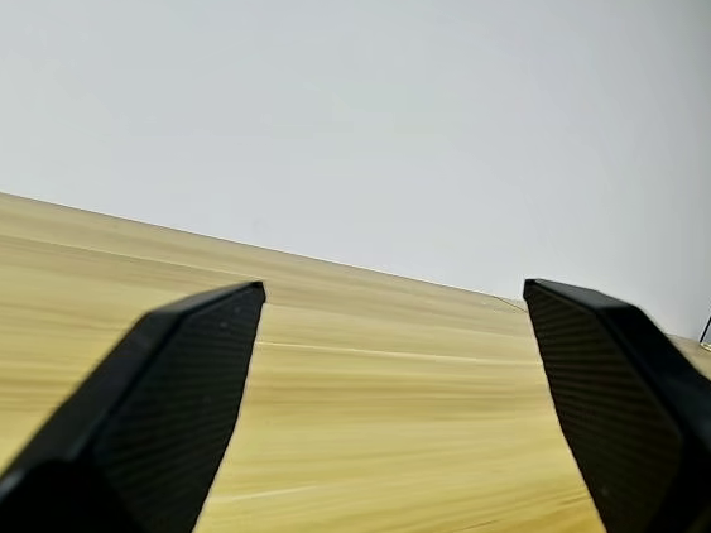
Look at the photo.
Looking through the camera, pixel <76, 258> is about 41.4 cm away.
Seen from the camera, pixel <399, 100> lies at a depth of 69.4 cm.
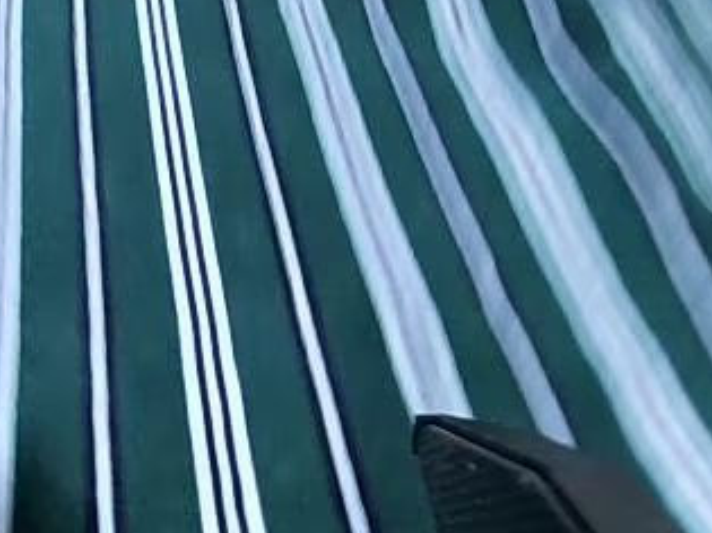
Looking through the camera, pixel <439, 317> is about 14.7 cm away.
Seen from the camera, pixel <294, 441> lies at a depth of 11.9 cm.
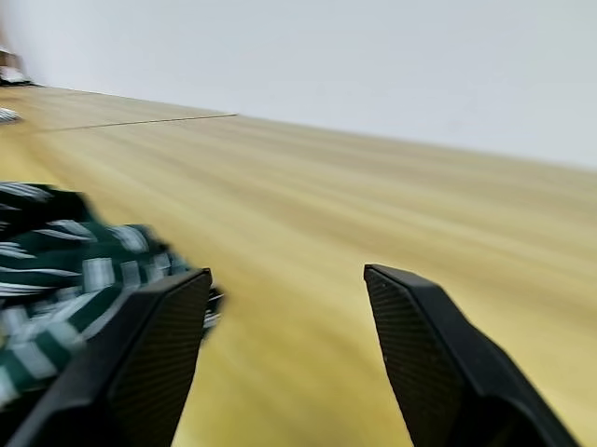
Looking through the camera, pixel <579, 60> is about 42.0 cm away.
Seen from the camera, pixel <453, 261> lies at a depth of 27.5 cm.
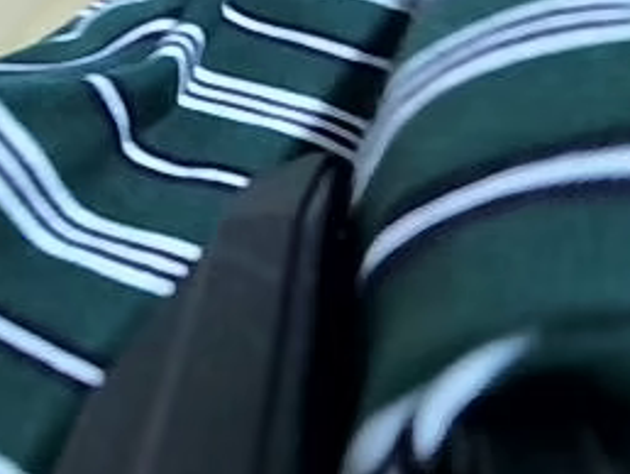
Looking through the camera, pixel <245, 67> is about 12.3 cm away.
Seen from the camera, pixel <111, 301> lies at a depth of 9.9 cm.
